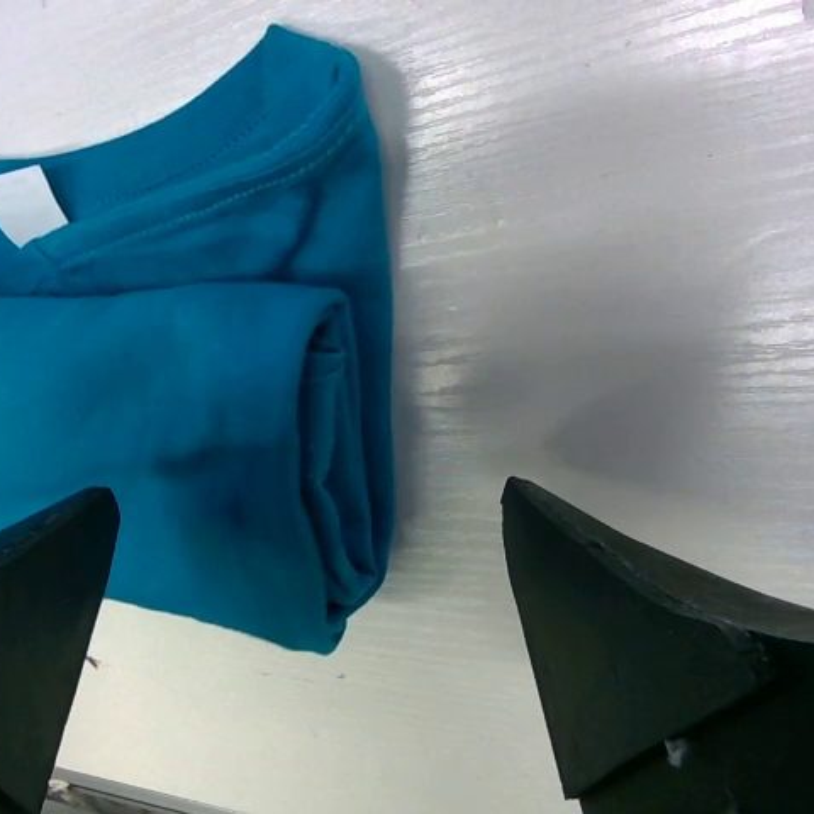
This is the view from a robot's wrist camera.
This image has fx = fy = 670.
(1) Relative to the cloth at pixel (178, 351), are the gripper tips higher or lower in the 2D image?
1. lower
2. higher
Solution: 1
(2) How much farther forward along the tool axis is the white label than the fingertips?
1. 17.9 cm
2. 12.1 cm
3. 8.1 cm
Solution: 3
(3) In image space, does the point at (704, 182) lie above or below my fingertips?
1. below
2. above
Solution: 2
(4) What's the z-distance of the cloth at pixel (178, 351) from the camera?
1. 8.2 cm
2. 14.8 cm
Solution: 2
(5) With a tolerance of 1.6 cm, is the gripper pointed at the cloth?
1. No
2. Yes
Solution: 1
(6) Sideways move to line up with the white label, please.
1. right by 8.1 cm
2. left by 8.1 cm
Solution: 2
